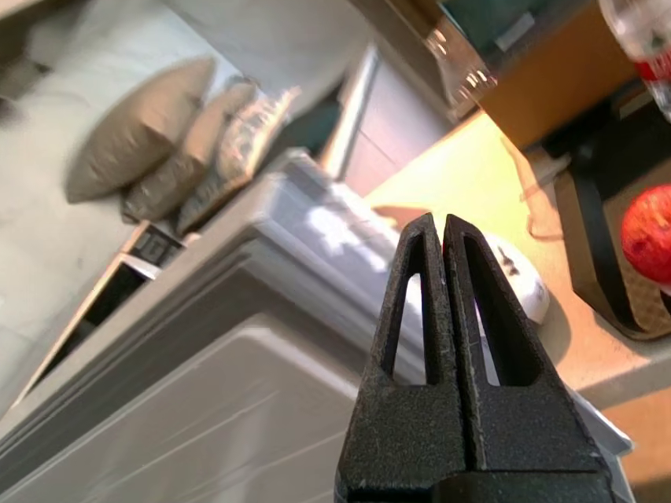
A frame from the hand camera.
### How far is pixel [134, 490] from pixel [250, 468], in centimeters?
10.9 cm

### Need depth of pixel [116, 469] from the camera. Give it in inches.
14.6 in

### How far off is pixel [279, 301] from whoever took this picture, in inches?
9.6 in

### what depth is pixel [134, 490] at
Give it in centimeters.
39.3 cm

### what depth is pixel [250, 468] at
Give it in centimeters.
34.4 cm

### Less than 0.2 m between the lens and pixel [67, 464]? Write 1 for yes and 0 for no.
0

